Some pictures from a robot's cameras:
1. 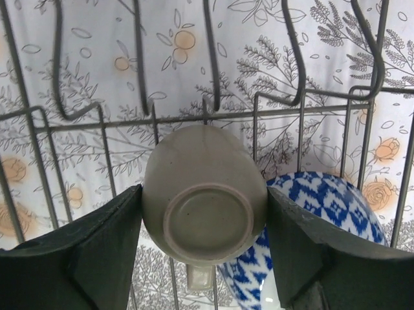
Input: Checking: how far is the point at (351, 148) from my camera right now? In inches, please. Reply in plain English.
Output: The point at (351, 148) sits 8 inches from the camera.
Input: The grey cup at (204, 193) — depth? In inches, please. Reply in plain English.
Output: The distance between the camera and the grey cup at (204, 193) comes out to 4 inches.
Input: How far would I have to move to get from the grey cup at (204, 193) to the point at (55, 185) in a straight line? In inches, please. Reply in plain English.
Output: The 3D distance between the grey cup at (204, 193) and the point at (55, 185) comes to 6 inches.
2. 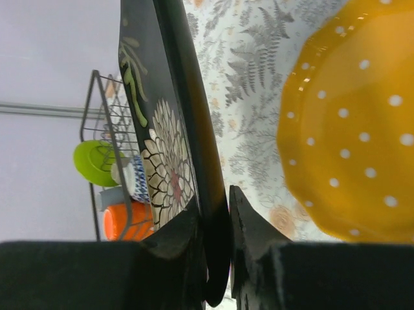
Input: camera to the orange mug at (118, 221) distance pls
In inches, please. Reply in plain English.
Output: Seen from the camera, the orange mug at (118, 221) lies at a depth of 22 inches.
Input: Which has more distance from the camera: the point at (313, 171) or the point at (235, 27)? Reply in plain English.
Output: Of the point at (235, 27) and the point at (313, 171), the one sitting further away is the point at (235, 27).
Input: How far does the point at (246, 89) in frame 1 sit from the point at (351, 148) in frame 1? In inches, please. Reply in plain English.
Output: Straight-line distance, the point at (351, 148) in frame 1 to the point at (246, 89) in frame 1: 4 inches.
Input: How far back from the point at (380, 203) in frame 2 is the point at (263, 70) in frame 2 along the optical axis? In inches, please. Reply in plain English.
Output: The point at (263, 70) in frame 2 sits deeper in the scene than the point at (380, 203) in frame 2, by 6 inches.
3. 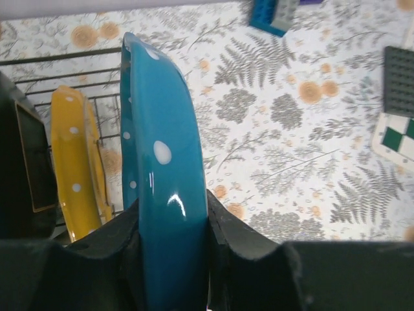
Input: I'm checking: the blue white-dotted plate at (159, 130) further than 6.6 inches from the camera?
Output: no
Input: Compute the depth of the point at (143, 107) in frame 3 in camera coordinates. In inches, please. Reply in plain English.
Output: The distance between the camera and the point at (143, 107) in frame 3 comes out to 3 inches.
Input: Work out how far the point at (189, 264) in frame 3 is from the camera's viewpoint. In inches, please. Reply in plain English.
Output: The point at (189, 264) in frame 3 sits 3 inches from the camera.
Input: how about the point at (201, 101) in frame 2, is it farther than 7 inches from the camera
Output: no
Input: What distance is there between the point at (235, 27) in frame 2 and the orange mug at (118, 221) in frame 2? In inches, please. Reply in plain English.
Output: The 3D distance between the point at (235, 27) in frame 2 and the orange mug at (118, 221) in frame 2 comes to 17 inches.
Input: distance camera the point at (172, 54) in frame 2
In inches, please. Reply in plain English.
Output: The point at (172, 54) in frame 2 is at a depth of 4 inches.
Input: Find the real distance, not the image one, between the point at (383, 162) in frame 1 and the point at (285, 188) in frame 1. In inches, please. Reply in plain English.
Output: In the real scene, the point at (383, 162) in frame 1 and the point at (285, 188) in frame 1 are separated by 4 inches, point to point.
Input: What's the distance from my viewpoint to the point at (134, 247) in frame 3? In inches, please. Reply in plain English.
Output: The distance from the camera to the point at (134, 247) in frame 3 is 3 inches.
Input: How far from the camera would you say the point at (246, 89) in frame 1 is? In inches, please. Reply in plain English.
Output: The z-distance from the camera to the point at (246, 89) in frame 1 is 7 inches.
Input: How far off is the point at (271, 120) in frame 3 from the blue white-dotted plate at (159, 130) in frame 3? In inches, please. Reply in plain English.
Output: Measured point to point, the blue white-dotted plate at (159, 130) in frame 3 and the point at (271, 120) in frame 3 are 16 inches apart.
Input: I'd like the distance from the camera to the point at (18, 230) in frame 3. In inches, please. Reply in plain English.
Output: Relative to the camera, the point at (18, 230) in frame 3 sits at a depth of 8 inches.
